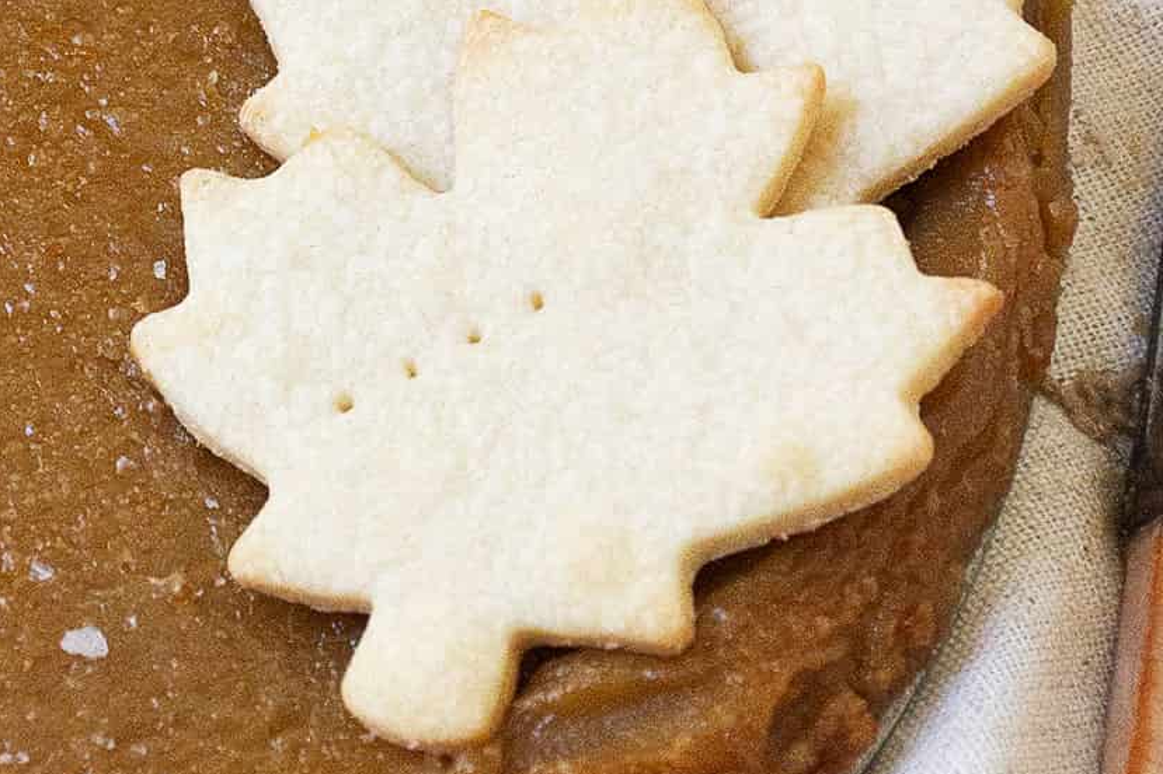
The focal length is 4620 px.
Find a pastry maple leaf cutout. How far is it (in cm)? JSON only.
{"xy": [546, 358], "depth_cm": 40.4}
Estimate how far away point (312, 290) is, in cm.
41.2
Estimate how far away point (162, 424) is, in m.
0.422
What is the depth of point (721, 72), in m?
0.409
